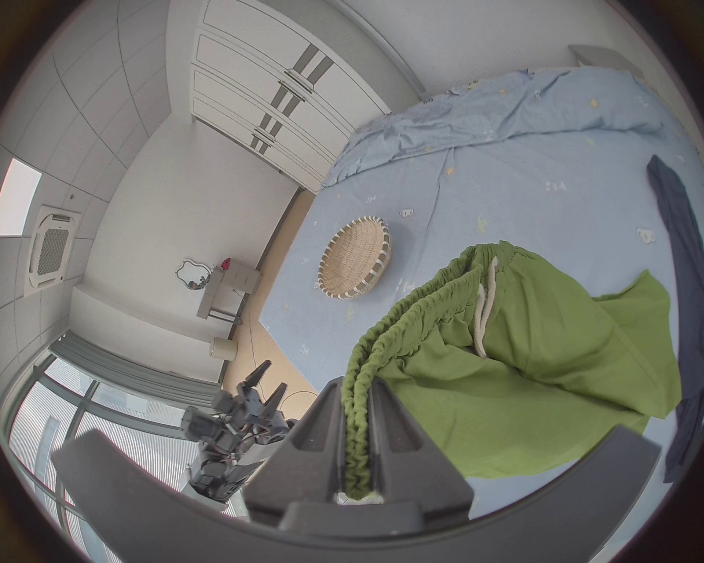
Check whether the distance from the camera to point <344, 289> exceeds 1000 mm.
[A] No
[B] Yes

A

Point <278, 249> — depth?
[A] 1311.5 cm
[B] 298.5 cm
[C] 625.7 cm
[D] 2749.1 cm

B

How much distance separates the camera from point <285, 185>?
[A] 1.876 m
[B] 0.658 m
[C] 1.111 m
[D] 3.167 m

D

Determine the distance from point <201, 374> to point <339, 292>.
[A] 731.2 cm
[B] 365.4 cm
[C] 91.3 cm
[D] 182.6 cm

B

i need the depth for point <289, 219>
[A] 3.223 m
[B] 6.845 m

A

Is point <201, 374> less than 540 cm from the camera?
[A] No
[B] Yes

B

